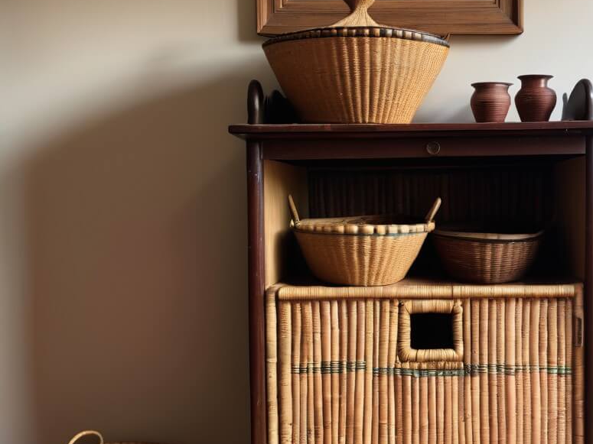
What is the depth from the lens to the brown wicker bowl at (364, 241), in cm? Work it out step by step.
Opposite edges: (290, 225), (434, 227)
Real span across the view ≈ 34.4 cm
Span in pixels = √((434 - 290)² + (227 - 225)²) = 144 px
Focal length ≈ 830 px
Depth = focal length · real span / span in pixels = 830 · 34.4 / 144 = 198.3 cm
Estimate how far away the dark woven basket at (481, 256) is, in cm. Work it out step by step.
Opposite edges: (432, 240), (540, 244)
Real span across the view ≈ 26.5 cm
Span in pixels = √((540 - 432)² + (244 - 240)²) = 108 px
Depth = focal length · real span / span in pixels = 830 · 26.5 / 108 = 203.7 cm
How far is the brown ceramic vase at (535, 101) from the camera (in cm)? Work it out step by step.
Opposite edges: (535, 74), (535, 122)
Real span across the view ≈ 12.3 cm
Span in pixels = 122 - 74 = 48 px
Depth = focal length · real span / span in pixels = 830 · 12.3 / 48 = 212.7 cm
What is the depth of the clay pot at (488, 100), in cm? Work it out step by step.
Opposite edges: (470, 102), (511, 102)
Real span across the view ≈ 10.6 cm
Span in pixels = 511 - 470 = 41 px
Depth = focal length · real span / span in pixels = 830 · 10.6 / 41 = 214.6 cm
